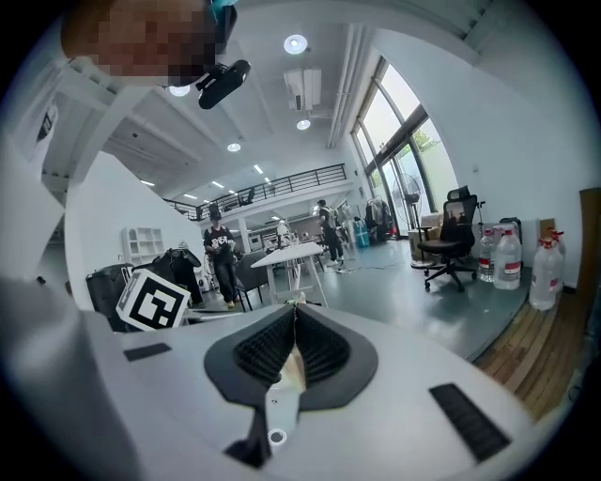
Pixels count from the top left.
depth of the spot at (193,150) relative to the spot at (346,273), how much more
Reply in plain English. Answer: Close to 2.51 m.
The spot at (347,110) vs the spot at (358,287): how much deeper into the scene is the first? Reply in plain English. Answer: 1.83 m.
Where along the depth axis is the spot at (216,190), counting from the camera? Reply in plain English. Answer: I'd say 6.91 m.
